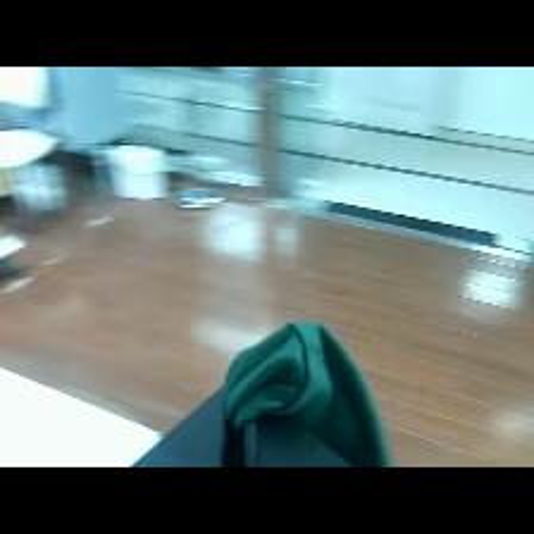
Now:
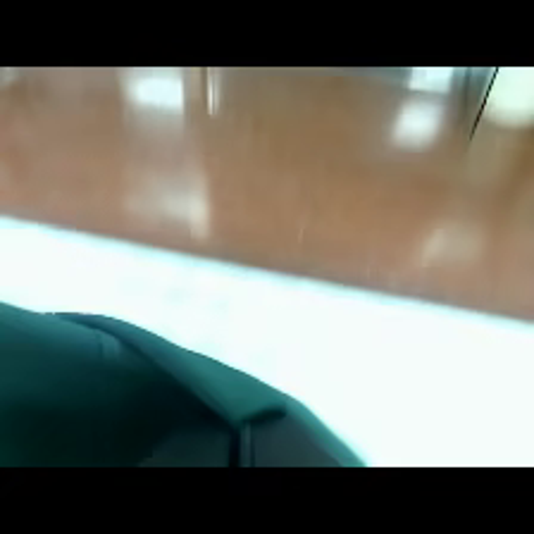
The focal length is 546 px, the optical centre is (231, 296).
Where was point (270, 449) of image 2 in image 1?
on the gripper
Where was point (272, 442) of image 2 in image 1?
on the gripper
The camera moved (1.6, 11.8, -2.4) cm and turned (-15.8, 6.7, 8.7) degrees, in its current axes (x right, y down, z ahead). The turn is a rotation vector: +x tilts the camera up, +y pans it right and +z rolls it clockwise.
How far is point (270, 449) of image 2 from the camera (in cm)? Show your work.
Match in image 1: it moves with the camera, so can't triangulate
Estimated depth ≈ 14.3 cm
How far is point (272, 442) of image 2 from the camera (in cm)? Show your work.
Match in image 1: it moves with the camera, so can't triangulate
Estimated depth ≈ 14.5 cm
